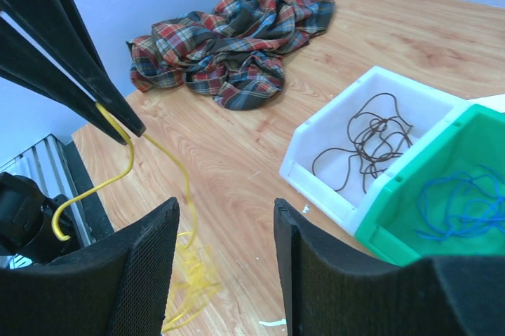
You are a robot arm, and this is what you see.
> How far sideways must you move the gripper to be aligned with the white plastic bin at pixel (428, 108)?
22.3 centimetres right.
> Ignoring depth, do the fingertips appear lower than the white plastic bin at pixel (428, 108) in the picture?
Yes.
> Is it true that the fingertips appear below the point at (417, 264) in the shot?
No.
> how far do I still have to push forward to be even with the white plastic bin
Roughly 19.3 centimetres.
